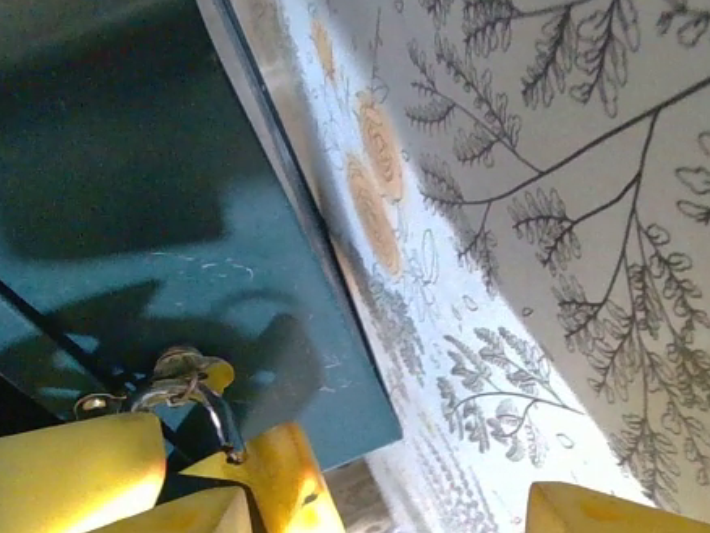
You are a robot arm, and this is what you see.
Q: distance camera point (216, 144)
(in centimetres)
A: approx. 10.9 centimetres
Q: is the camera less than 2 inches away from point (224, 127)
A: nope
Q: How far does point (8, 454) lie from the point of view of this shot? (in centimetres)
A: approx. 11.8 centimetres
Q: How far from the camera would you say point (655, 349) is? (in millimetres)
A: approx. 78 millimetres
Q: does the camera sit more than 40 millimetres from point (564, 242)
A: yep
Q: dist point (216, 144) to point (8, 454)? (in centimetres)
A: approx. 6.9 centimetres
